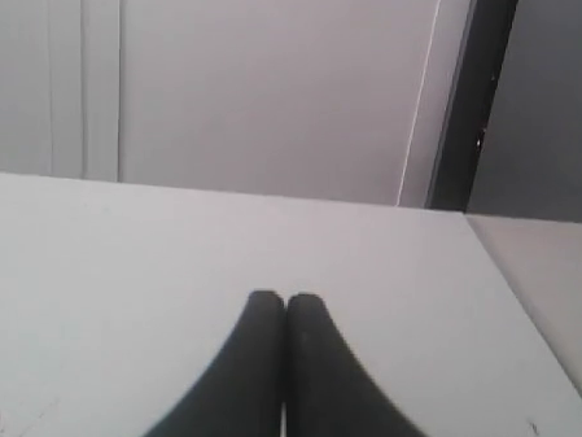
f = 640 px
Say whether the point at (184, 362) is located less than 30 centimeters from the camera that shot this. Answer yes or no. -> No.
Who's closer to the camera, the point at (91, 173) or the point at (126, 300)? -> Looks like the point at (126, 300).
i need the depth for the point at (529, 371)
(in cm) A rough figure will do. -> That's 51 centimeters.
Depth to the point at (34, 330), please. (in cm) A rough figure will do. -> The depth is 51 centimeters.
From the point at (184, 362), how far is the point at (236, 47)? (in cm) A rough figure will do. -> Approximately 42 centimeters.
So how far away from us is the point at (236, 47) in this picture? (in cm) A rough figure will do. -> About 76 centimeters from the camera.
